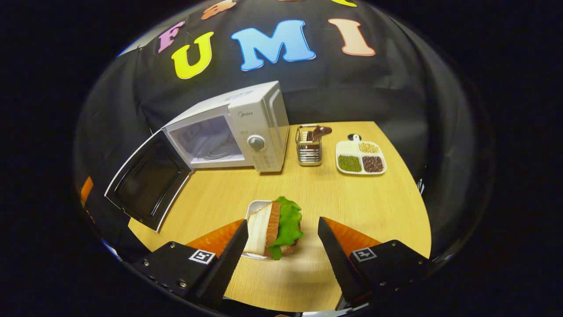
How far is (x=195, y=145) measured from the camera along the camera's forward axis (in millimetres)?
497

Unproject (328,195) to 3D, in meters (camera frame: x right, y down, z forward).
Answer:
(0.115, 0.095, 0.330)

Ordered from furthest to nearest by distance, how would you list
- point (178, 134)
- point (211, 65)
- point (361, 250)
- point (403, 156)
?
point (403, 156), point (211, 65), point (178, 134), point (361, 250)

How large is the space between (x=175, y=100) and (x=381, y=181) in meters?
1.05

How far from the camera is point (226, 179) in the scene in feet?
1.46

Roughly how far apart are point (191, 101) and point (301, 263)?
897 mm

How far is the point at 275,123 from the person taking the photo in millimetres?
370

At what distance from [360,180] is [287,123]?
1.215 feet

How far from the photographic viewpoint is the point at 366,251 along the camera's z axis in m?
0.06

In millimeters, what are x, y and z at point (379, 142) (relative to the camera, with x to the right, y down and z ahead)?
(380, -83, 447)

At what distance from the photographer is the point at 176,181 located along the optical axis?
0.42 metres

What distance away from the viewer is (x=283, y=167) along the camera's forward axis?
443 millimetres

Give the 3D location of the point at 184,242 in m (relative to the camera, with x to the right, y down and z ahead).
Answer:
(-0.285, 0.265, 0.263)

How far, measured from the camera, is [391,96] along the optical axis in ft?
1.53

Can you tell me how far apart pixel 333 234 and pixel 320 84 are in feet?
2.07

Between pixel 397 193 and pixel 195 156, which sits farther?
pixel 195 156

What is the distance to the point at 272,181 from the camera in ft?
1.32

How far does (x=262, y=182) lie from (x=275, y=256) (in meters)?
0.27

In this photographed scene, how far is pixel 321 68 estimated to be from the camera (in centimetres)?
46.2

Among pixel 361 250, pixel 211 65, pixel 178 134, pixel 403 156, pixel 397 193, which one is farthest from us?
pixel 403 156

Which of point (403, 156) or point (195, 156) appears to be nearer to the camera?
point (195, 156)

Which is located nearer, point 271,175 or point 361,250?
point 361,250

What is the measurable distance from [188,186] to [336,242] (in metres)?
0.55
